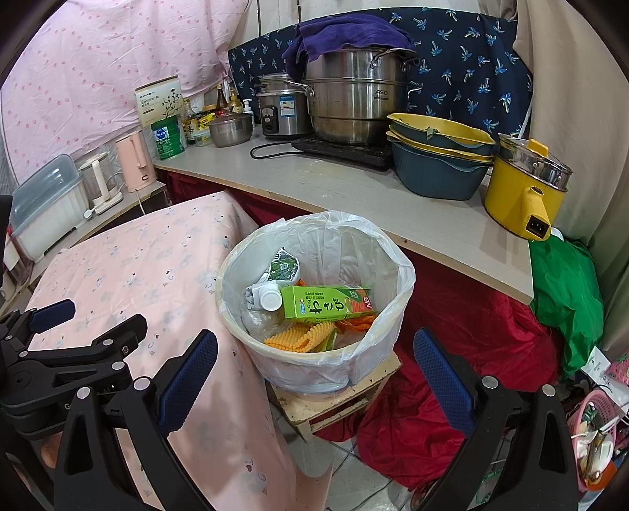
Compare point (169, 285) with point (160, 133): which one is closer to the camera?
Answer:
point (169, 285)
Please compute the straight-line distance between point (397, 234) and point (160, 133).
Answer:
102.6 centimetres
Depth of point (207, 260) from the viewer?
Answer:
35.7 centimetres
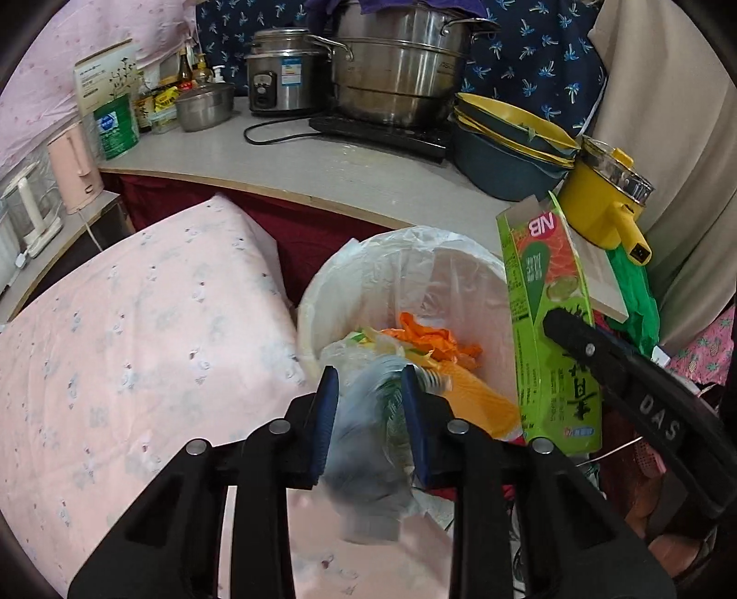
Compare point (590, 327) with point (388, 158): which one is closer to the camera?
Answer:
point (590, 327)
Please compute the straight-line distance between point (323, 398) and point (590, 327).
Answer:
12.9 centimetres
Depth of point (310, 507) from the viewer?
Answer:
16.3 centimetres
